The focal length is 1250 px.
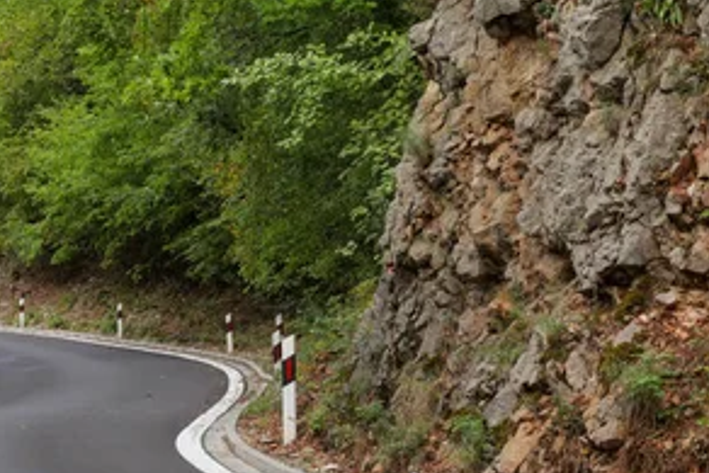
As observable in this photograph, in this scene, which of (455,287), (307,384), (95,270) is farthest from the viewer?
(95,270)

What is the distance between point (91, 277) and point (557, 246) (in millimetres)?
30828

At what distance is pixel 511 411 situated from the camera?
31.5ft

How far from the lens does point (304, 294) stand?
27846 mm

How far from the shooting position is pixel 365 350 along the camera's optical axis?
40.7 feet

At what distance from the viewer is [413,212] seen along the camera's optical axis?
12.2 m

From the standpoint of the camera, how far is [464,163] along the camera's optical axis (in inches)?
470

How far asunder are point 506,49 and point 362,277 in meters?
8.53

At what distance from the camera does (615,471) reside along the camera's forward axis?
8.44m

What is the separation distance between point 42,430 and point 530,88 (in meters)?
7.57

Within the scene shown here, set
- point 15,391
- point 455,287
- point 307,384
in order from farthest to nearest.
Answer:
point 15,391 → point 307,384 → point 455,287

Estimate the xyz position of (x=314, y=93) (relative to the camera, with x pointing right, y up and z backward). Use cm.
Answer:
(-50, 177, -1557)

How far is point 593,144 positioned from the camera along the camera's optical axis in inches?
407

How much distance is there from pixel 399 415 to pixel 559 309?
1.86 metres

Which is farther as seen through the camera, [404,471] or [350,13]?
[350,13]

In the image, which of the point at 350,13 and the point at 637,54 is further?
the point at 350,13

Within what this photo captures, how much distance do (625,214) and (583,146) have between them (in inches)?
35.7

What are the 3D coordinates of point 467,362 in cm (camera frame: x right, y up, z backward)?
(96, -108, -1060)

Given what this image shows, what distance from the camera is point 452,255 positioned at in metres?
11.6

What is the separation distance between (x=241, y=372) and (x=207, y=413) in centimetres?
650

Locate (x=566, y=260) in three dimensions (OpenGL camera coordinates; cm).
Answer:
(175, -20, -1034)

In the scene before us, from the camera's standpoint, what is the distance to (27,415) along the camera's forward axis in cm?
1705

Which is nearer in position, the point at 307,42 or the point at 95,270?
the point at 307,42
